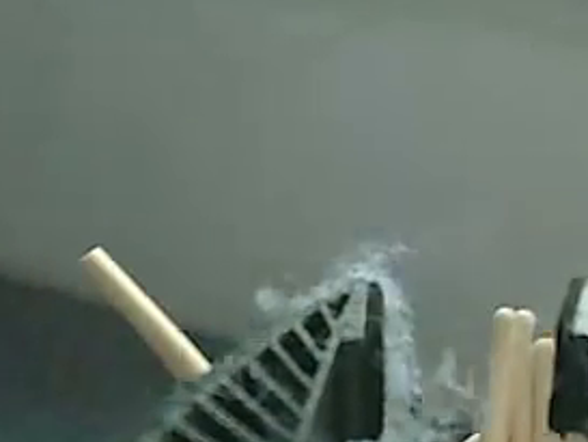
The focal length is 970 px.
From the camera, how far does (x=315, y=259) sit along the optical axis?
510 mm

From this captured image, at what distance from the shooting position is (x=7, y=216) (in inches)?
24.15

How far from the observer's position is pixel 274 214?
512mm

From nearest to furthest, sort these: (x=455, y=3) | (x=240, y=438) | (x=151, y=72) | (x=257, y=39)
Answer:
1. (x=240, y=438)
2. (x=455, y=3)
3. (x=257, y=39)
4. (x=151, y=72)

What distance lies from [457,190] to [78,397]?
22.1 cm

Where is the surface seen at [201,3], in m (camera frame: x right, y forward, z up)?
(-0.046, 0.484, 0.107)

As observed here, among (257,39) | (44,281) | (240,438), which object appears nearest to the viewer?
(240,438)

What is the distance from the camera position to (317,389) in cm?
10.9

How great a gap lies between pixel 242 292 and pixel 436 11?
20.0cm

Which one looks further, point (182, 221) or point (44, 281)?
point (44, 281)

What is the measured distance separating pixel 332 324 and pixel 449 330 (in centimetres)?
37.4

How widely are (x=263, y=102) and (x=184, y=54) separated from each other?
0.162 feet

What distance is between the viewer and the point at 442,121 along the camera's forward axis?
44.2 cm

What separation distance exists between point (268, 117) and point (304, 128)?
2.1cm

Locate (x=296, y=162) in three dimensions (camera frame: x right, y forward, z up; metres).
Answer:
(0.001, 0.493, 0.029)

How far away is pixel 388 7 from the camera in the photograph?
0.432 metres

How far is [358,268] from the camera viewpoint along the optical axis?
0.498 meters

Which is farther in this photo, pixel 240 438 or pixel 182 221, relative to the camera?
pixel 182 221

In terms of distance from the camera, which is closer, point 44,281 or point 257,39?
point 257,39

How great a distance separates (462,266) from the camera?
18.38 inches

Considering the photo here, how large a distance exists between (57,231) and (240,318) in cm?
12.6

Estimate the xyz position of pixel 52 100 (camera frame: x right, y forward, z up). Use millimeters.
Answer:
(-131, 560, 67)

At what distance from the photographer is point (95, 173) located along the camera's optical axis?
565 mm
